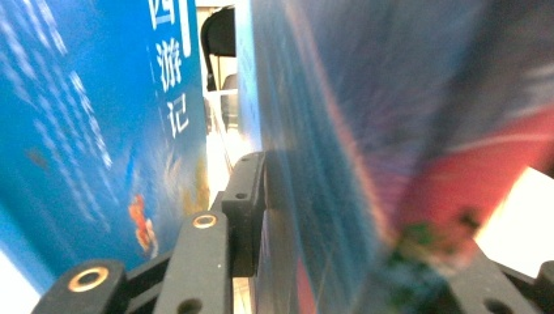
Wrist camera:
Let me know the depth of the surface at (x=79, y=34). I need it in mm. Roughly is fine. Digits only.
94
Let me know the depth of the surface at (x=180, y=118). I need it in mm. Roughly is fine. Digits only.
186
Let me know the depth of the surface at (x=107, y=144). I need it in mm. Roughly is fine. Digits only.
112
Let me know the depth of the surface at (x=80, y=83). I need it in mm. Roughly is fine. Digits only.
96
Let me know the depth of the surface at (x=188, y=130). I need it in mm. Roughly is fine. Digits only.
199
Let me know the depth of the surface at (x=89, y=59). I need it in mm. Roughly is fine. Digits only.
100
